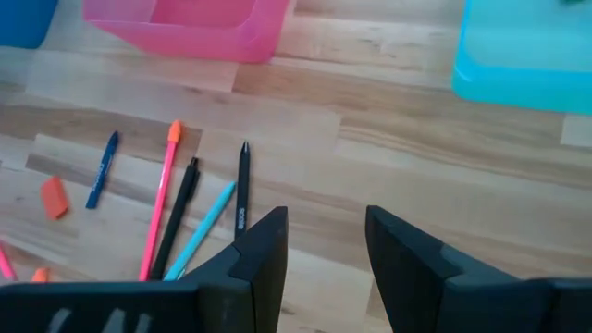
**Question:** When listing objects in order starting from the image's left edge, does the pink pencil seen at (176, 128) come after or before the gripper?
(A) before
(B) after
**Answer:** A

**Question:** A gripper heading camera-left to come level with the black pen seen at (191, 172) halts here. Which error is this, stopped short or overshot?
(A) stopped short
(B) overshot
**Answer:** A

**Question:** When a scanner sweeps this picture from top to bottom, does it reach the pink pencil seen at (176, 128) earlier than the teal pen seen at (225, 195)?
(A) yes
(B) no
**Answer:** A

